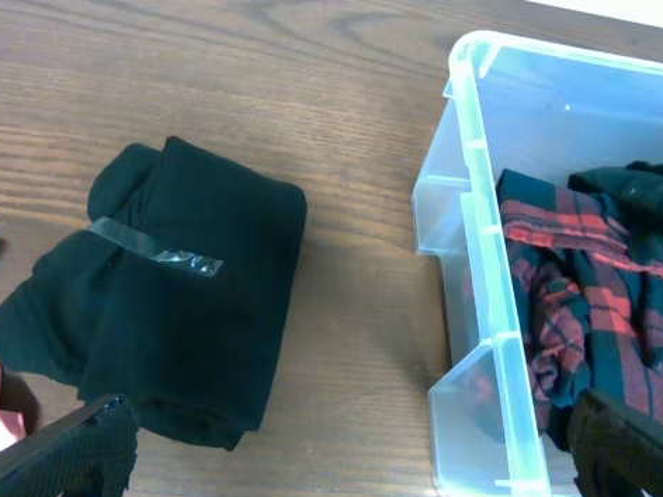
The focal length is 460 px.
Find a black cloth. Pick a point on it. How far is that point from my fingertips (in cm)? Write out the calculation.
Where the fingertips would meet: pixel (339, 415), depth ≈ 9.5 cm
Black cloth: pixel (117, 323), depth ≈ 24.1 cm
Forward = object depth − fingertip depth = 24.1 − 9.5 = 14.6 cm
Right of the fingertips ≈ -11.9 cm
Down from the fingertips ≈ 0.3 cm
Distance = √(forward² + right² + down²) = √(14.6² + (-11.9)² + 0.3²) = 18.8 cm
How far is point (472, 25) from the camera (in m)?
0.494
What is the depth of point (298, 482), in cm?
27.2
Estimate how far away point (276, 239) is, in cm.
29.4
